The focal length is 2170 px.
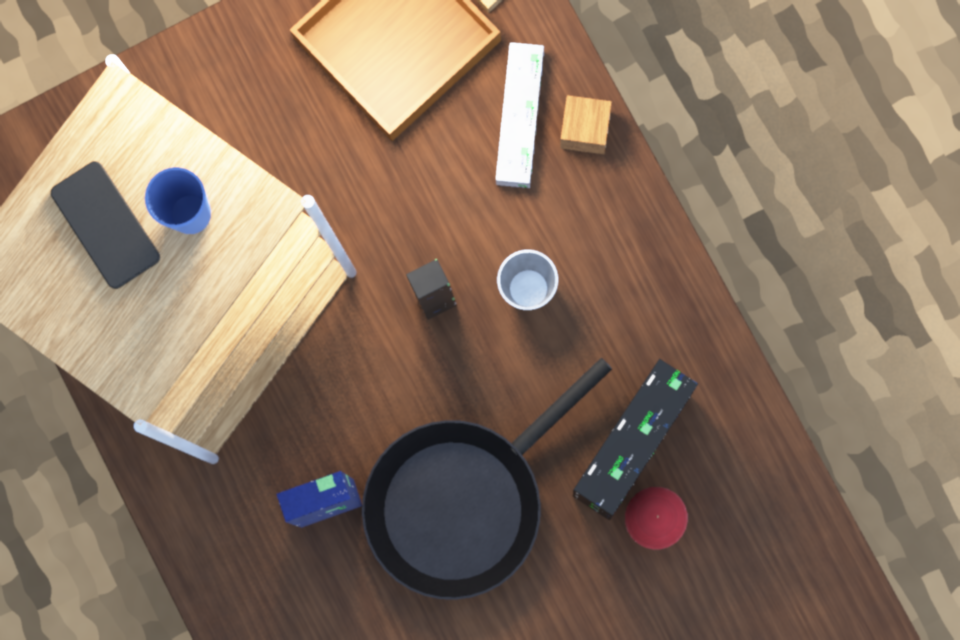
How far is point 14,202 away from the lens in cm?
249.6

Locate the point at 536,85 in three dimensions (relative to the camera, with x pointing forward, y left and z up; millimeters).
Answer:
(2989, -78, 323)

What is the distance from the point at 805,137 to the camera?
3.774m

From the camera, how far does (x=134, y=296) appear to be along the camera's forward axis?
2476 millimetres

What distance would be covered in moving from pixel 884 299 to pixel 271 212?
1.561 metres

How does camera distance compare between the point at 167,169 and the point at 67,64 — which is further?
the point at 67,64

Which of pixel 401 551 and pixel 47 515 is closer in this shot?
pixel 401 551

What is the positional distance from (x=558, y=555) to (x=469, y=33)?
73.7 cm

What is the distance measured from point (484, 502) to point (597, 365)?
0.805ft

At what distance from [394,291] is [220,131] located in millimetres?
334

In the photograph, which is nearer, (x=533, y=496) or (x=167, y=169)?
(x=167, y=169)

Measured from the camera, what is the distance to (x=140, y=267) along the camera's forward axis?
2472mm

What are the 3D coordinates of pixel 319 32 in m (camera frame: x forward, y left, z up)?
(3.044, 0.225, 0.404)

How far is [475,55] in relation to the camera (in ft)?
9.809

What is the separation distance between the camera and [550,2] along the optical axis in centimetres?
304.0

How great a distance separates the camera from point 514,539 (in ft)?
9.637

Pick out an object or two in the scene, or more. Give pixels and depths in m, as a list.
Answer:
- box (519,115): 2.984 m

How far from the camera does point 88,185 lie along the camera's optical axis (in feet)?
8.159
